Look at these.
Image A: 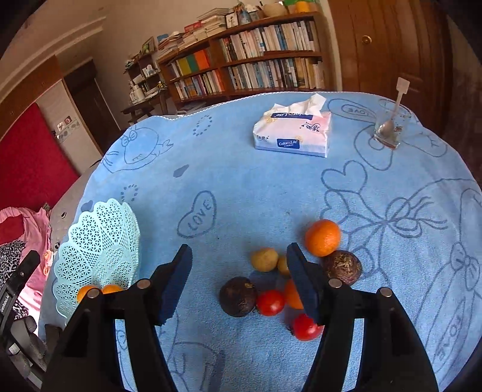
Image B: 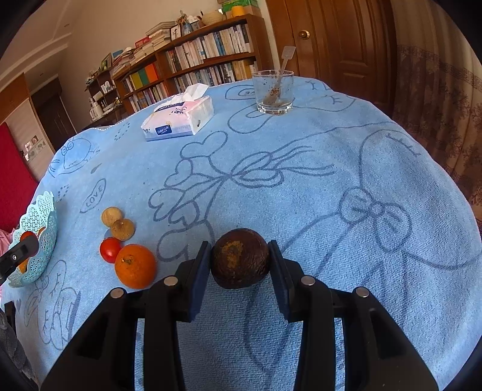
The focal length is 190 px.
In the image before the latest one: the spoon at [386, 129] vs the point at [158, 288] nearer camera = The point at [158, 288]
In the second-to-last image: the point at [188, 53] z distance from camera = 131 centimeters
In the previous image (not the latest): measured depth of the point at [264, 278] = 18 centimeters
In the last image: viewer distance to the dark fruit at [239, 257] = 10 centimeters
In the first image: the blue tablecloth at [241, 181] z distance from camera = 28 centimeters
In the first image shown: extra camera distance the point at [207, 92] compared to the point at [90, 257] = 132 centimeters
